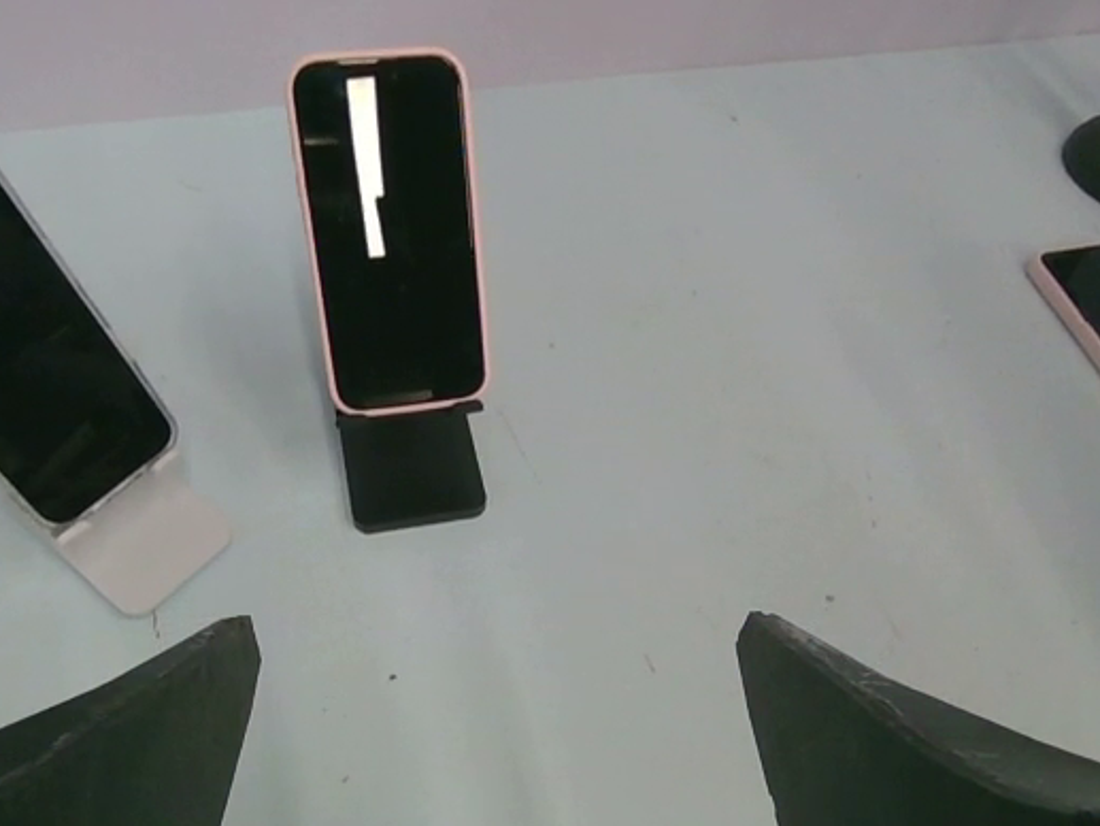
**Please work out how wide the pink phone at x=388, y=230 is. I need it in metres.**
Probably around 0.073 metres.

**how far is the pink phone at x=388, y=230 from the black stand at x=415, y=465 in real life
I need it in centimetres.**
The distance is about 12.8 centimetres.

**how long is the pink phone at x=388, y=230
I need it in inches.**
Around 5.9 inches long.

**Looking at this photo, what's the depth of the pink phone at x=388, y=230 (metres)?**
About 0.360 metres.

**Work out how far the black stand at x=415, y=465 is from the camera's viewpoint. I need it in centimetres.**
About 44.5 centimetres from the camera.

